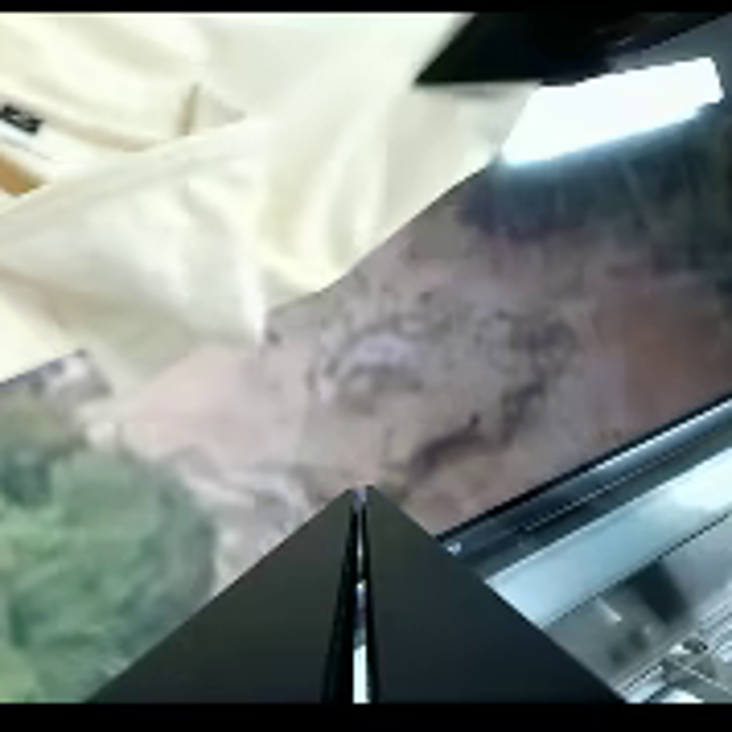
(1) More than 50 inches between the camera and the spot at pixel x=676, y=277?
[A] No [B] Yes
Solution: [A]
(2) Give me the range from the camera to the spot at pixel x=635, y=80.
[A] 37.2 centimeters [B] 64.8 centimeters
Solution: [B]
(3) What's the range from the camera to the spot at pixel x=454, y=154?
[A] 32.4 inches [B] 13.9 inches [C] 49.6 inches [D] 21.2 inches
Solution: [D]
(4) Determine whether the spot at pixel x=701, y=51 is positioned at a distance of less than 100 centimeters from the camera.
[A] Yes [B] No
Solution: [A]
